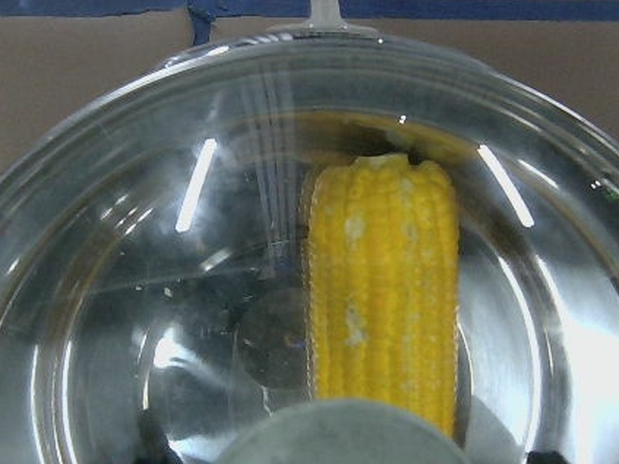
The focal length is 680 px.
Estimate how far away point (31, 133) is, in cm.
30.4
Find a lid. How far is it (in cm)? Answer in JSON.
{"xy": [125, 278], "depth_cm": 25.5}
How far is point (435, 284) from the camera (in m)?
0.220
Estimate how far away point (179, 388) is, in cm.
27.6
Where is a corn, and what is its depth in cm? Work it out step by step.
Position in the image: (382, 246)
Edges: (309, 294), (457, 294)
Size in the image = 457 - 309 = 148 px
Actual size ≈ 5.0 cm
Depth = focal length × actual size / size in the image = 680 × 5.0 / 148 = 23.0 cm
